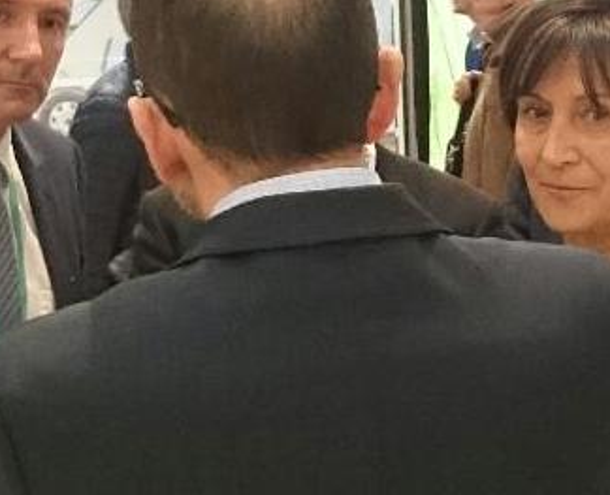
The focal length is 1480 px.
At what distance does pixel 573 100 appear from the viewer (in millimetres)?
1574

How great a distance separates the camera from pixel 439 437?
94 centimetres

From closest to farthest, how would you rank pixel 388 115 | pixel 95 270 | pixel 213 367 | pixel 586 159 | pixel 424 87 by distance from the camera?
pixel 213 367 → pixel 388 115 → pixel 586 159 → pixel 95 270 → pixel 424 87

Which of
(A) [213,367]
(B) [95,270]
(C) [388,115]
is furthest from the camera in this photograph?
(B) [95,270]

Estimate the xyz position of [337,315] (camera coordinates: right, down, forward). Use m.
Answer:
(0.02, 0.04, 0.92)

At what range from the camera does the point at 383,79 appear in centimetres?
106

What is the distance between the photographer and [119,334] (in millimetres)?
917

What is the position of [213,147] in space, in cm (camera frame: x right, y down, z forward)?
(-6, -6, 95)

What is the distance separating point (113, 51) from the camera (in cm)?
541

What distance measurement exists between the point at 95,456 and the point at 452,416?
8.9 inches

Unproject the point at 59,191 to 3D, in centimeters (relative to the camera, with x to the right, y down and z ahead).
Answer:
(-36, -8, 215)

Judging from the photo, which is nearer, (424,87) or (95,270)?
(95,270)

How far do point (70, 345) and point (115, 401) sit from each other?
48 millimetres

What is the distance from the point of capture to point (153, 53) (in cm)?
96

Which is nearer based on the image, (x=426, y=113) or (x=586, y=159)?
(x=586, y=159)

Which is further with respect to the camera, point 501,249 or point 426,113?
point 426,113

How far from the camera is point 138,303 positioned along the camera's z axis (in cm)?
93

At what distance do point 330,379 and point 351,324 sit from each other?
0.04 meters

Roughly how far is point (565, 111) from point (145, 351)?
794 millimetres

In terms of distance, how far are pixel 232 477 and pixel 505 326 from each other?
0.66 ft

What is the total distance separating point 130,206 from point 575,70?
4.85 ft

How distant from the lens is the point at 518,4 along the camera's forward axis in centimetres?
395

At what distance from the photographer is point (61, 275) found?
2040mm
